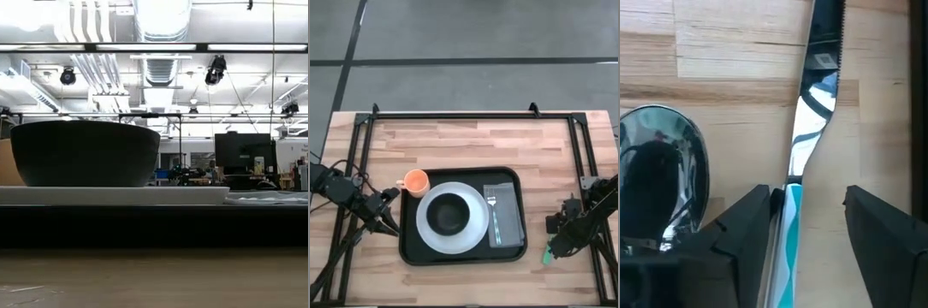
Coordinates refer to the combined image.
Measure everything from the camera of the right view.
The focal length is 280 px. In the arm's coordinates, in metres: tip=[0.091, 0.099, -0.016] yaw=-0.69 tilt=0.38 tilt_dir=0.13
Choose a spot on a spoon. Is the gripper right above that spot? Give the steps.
Spoon: pixel (643, 180)
Going straight down, the gripper lands at: (810, 199)
Error right in the image ≈ -0.058 m
Error up in the image ≈ 0.013 m
Image right, in the arm's axes = (cos(yaw), sin(yaw)) = (cos(-0.69), sin(-0.69)) = (0.771, -0.637)
Image up, in the arm's axes = (-sin(yaw), cos(yaw)) = (0.637, 0.771)
Move = error right × image right + error up × image up = -0.058 × (0.771, -0.637) + 0.013 × (0.637, 0.771) = (-0.036, 0.047) m
Goal = tip + move = (0.091, 0.099) + (-0.036, 0.047) = (0.055, 0.146) m
Length of the move = √((-0.036)² + 0.047²) = 0.059 m
Lined up (within 0.02 m)? 0.059 ≥ 0.02, so no
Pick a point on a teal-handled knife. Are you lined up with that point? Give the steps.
Teal-handled knife: pixel (812, 112)
Going straight down, the gripper lands at: (810, 199)
Error right in the image ≈ 0.000 m
Error up in the image ≈ 0.035 m
Image right, in the arm's axes = (cos(yaw), sin(yaw)) = (cos(-0.69), sin(-0.69)) = (0.771, -0.637)
Image up, in the arm's axes = (-sin(yaw), cos(yaw)) = (0.637, 0.771)
Move = error right × image right + error up × image up = 0.000 × (0.771, -0.637) + 0.035 × (0.637, 0.771) = (0.022, 0.027) m
Goal = tip + move = (0.091, 0.099) + (0.022, 0.027) = (0.113, 0.126) m
Length of the move = √(0.022² + 0.027²) = 0.035 m
Lined up (within 0.02 m)? 0.035 ≥ 0.02, so no
